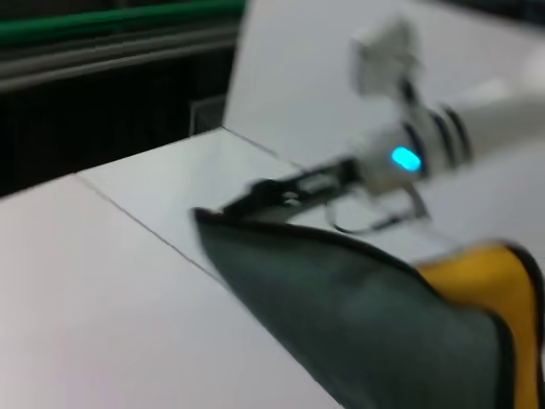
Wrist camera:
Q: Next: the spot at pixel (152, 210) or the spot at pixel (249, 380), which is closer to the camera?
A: The spot at pixel (249, 380) is in front.
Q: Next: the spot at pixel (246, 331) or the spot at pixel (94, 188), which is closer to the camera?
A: The spot at pixel (246, 331) is in front.
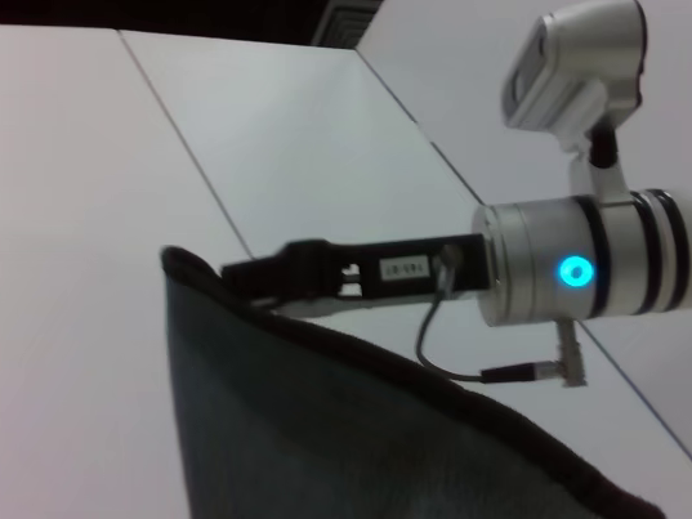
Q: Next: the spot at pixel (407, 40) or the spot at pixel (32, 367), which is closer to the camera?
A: The spot at pixel (32, 367) is in front.
